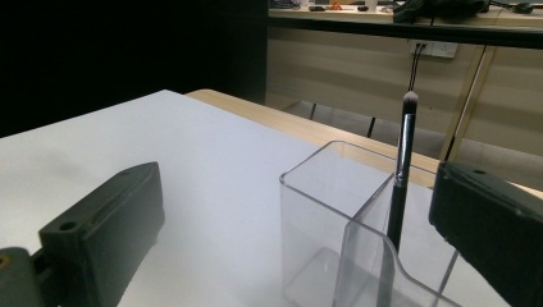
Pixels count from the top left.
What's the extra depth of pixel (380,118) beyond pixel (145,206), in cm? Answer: 136.9
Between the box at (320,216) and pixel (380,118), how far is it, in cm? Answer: 143.0
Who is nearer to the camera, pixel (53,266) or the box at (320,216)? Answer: pixel (53,266)
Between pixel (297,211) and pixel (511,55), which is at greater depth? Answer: pixel (511,55)
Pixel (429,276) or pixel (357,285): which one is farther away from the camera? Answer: pixel (429,276)
